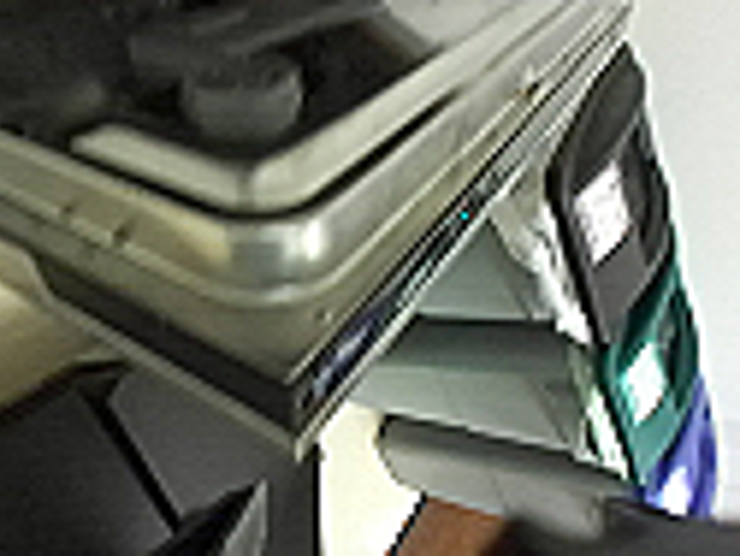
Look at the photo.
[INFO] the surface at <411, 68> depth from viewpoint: 266 mm
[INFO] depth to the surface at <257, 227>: 184 mm
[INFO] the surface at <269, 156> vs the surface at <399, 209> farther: the surface at <399, 209>
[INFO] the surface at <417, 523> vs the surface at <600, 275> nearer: the surface at <600, 275>
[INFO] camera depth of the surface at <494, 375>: 952 mm
